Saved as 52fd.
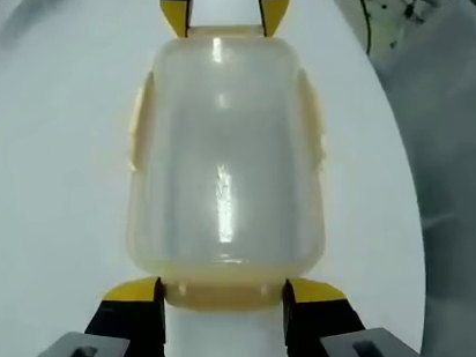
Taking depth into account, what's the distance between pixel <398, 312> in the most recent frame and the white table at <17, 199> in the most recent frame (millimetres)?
I'd say 437 mm.
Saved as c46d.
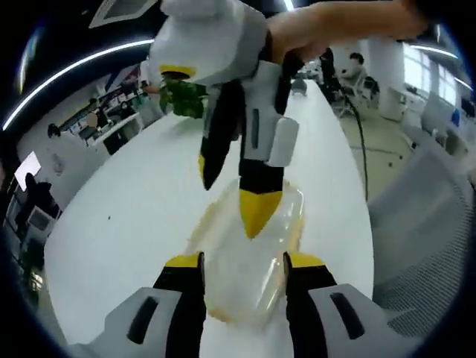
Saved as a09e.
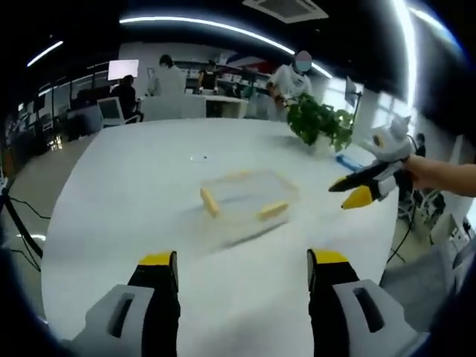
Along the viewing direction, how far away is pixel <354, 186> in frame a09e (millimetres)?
I'd say 253 mm.
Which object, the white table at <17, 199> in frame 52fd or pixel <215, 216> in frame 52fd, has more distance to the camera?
The more distant is the white table at <17, 199> in frame 52fd.
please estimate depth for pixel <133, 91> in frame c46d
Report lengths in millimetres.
Its depth is about 3170 mm.
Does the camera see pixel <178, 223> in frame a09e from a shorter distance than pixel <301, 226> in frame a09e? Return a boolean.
true
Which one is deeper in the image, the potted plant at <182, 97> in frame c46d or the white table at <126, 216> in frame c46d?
Looks like the potted plant.
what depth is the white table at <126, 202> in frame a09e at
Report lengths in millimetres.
That's 279 mm.
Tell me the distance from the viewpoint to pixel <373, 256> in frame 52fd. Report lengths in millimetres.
Its depth is about 198 mm.
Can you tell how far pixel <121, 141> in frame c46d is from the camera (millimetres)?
2670 mm from the camera.
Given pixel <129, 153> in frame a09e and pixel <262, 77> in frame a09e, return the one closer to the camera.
Should be pixel <129, 153> in frame a09e.
